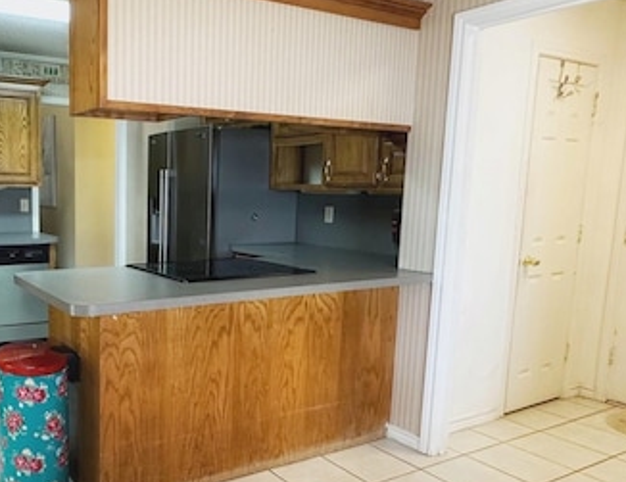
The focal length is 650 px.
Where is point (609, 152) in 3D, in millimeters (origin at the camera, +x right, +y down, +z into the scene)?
(1781, -516, 4418)

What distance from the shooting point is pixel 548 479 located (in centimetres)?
319

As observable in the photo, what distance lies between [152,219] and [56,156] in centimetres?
201

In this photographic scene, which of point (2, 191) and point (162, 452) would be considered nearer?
point (162, 452)

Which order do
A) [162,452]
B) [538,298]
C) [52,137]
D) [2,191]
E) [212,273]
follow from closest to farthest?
[162,452], [212,273], [538,298], [2,191], [52,137]

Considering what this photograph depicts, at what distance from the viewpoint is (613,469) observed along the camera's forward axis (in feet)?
11.1

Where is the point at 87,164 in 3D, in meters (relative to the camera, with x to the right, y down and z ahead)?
(-2.27, -0.77, 6.31)

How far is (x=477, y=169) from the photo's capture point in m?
3.59

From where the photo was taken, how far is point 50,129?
647 centimetres

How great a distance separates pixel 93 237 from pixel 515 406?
422 cm

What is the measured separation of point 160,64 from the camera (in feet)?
8.53

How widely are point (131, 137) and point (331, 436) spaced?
3352 mm

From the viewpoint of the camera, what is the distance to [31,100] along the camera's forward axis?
4.93m

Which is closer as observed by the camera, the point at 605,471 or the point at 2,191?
the point at 605,471

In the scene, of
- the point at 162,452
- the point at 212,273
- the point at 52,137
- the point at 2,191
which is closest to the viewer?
the point at 162,452

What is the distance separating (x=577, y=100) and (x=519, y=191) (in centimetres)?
74

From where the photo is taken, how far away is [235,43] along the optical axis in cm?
281

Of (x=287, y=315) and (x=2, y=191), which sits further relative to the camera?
(x=2, y=191)

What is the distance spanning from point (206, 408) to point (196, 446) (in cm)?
18

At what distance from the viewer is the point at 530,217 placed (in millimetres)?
4005

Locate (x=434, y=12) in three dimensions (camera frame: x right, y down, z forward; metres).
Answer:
(0.56, -1.08, 3.39)

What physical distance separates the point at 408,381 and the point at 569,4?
72.1 inches

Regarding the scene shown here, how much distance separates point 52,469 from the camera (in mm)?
2382
